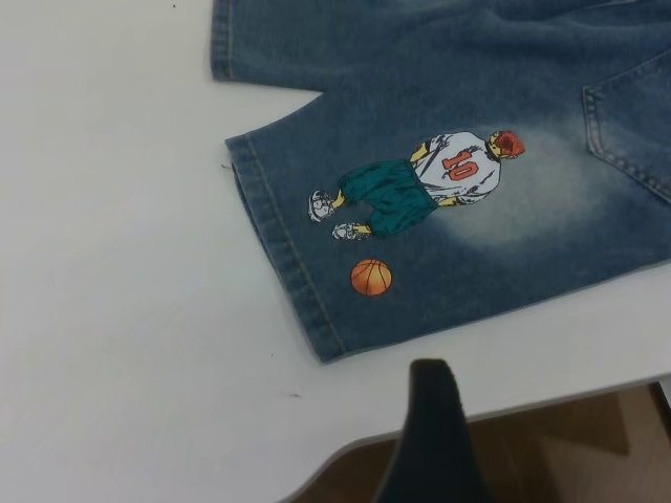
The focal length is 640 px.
- distance from camera to the leg at 420,220: 44.3 centimeters
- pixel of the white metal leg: not in frame
